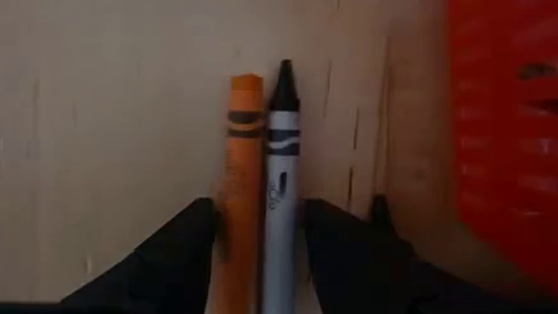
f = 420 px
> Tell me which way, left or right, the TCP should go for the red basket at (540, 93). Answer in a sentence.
Aligning the TCP with the red basket at (540, 93) requires a shift to the right.
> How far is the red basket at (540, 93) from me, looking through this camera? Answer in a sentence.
The camera sees the red basket at (540, 93) at a depth of 76mm.
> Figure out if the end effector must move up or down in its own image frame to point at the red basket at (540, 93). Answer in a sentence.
For the fingers to point right at the red basket at (540, 93), the wrist-cam view says move up.
